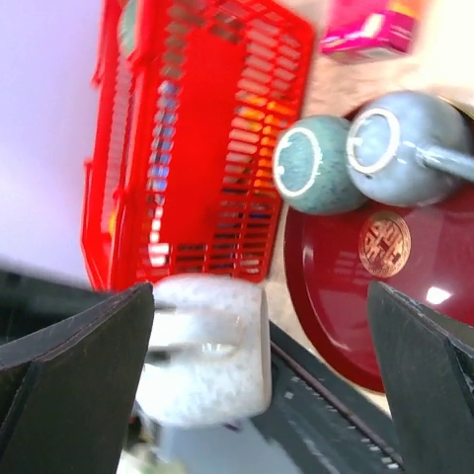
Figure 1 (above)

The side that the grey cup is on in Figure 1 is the right.
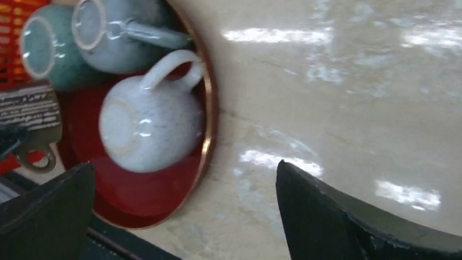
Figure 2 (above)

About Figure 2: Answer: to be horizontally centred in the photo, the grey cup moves right.
